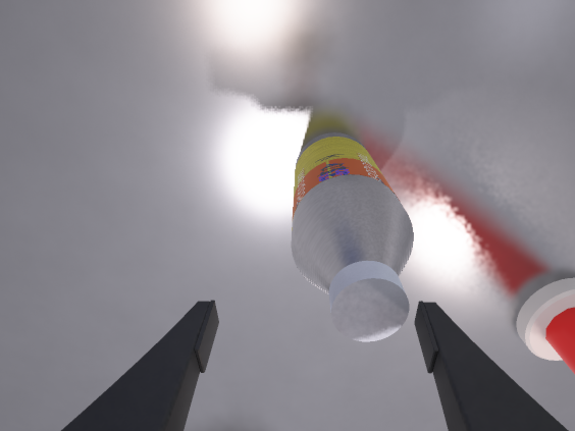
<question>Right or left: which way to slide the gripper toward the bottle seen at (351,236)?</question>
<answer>right</answer>
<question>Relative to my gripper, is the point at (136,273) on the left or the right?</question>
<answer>left</answer>
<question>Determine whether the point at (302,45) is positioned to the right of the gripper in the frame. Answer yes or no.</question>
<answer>no</answer>
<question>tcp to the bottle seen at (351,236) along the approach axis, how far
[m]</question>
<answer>0.034 m</answer>
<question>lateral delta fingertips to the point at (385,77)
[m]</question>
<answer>0.050 m right</answer>
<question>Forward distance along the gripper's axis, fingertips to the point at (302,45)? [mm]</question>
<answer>195 mm</answer>
